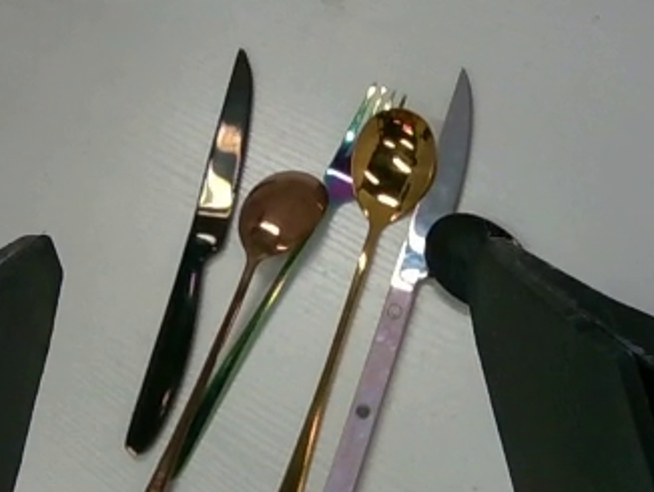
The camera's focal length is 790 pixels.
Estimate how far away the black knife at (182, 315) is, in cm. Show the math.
Actual size ≈ 19.7 cm
Opposite edges: (143, 452), (252, 76)
Apparent size = √((252 - 143)² + (452 - 76)²) = 391 px
Distance = focal length × actual size / apparent size = 790 × 19.7 / 391 = 39.8 cm
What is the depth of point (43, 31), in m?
0.485
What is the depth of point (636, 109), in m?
0.377
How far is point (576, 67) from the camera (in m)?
0.394
